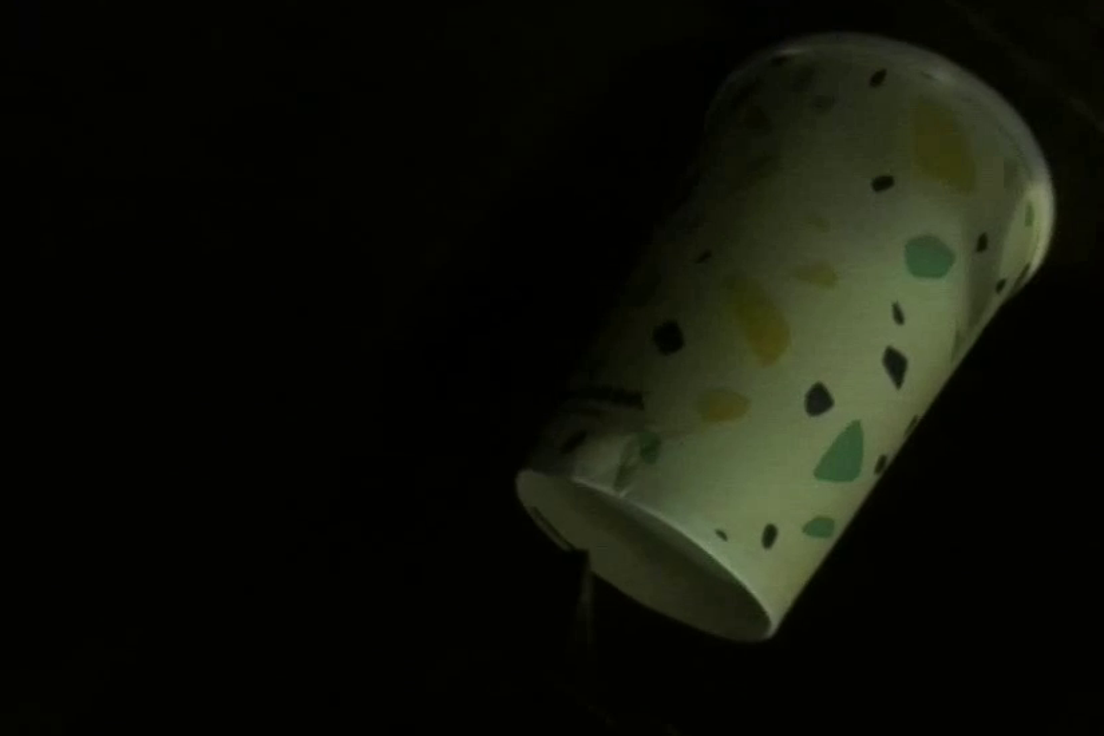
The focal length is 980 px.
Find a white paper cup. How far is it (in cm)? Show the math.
Pixel: (808, 353)
Opposite edges: (656, 233), (917, 422)
Span in the image = √((917 - 656)² + (422 - 233)²) = 322 px
Physical span ≈ 6.5 cm
Distance from the camera = focal length · physical span / span in the image = 980 · 6.5 / 322 = 19.8 cm
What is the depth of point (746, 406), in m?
0.177
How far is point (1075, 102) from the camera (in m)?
0.191
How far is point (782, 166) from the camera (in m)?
0.190
